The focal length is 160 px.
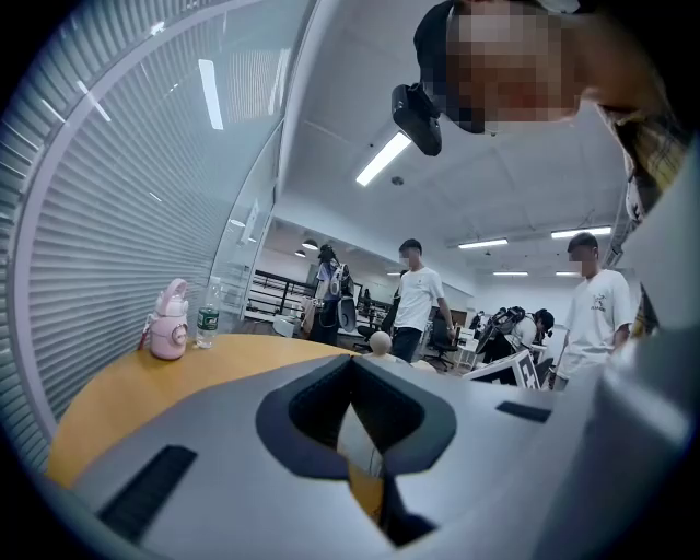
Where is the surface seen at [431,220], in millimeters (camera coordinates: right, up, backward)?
(2324, 1654, -4314)

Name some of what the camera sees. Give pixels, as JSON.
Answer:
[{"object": "kettle", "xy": [380, 345]}]

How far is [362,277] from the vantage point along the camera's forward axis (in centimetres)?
526.7

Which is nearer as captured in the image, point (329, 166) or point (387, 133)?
point (387, 133)

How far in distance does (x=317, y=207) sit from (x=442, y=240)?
4206 mm

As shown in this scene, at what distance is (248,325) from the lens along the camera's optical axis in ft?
8.687

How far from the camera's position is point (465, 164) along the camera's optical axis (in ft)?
7.460

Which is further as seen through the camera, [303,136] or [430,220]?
[430,220]

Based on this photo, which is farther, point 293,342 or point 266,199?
point 266,199

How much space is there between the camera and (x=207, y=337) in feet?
1.357

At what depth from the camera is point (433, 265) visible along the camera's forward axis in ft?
16.368

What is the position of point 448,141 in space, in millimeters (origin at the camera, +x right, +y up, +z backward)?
(1597, 2215, -1979)

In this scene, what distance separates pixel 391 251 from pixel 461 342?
9.425 ft

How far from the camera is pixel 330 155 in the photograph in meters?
2.890

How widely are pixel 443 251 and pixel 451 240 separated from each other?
1.491ft

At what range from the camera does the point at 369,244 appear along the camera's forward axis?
13.074 feet

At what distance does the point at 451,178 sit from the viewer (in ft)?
8.950

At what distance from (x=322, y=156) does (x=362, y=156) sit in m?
0.843
